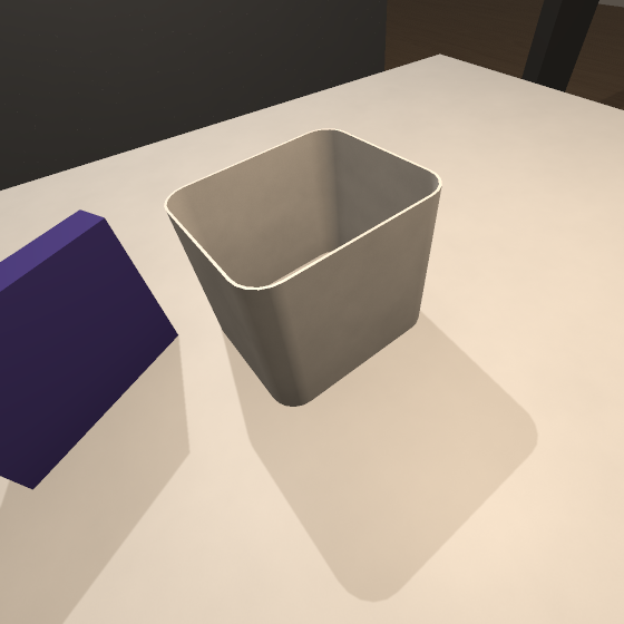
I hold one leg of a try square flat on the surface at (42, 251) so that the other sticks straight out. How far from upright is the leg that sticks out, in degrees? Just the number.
0
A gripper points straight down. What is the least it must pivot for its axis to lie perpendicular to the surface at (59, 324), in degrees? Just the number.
90
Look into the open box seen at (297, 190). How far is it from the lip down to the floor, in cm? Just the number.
11.5
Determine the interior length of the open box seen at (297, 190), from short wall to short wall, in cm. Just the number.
13.4
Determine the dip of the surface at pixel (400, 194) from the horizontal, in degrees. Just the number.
90
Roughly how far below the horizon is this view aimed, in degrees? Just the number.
49
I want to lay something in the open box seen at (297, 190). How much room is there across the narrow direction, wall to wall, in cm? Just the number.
11.5
